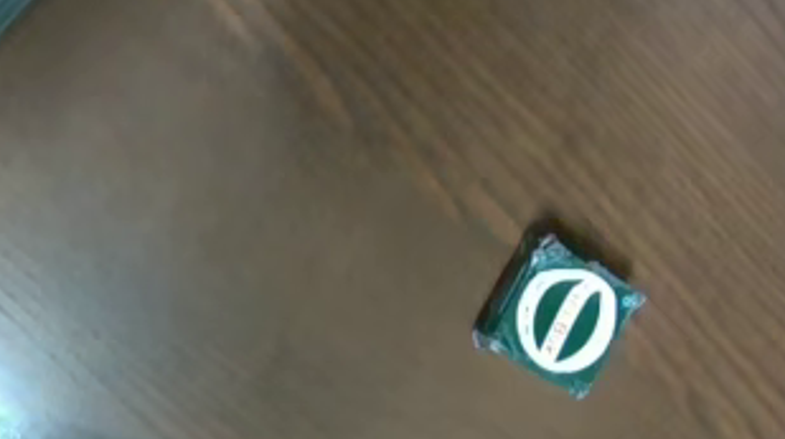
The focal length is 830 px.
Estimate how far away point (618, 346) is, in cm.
45.4
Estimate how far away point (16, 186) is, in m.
0.385
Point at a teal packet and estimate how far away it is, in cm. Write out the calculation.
Pixel: (557, 310)
Endpoints: (501, 282), (611, 350)
Span in the image = √((611 - 501)² + (350 - 282)²) = 129 px
Real span ≈ 6.6 cm
Distance from the camera = focal length · real span / span in the image = 830 · 6.6 / 129 = 42.5 cm
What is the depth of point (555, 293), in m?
0.411
